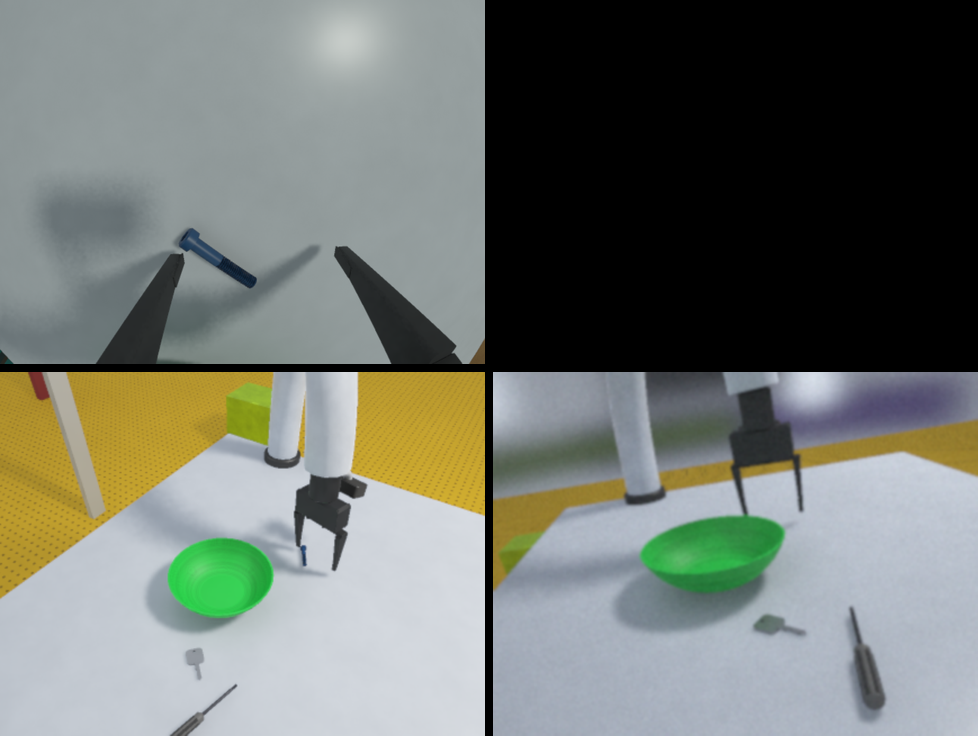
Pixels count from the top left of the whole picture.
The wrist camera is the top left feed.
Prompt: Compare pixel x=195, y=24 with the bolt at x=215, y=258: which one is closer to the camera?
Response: Pixel x=195, y=24.

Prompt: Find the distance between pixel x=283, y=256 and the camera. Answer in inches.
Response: Approx. 5.4 inches.

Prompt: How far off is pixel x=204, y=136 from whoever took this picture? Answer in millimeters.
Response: Approx. 117 millimeters.

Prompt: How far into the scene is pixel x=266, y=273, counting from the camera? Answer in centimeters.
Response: Approx. 14.0 centimeters.

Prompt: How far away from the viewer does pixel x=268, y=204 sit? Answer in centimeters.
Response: Approx. 12.8 centimeters.

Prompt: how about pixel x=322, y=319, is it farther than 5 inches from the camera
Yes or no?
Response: Yes.

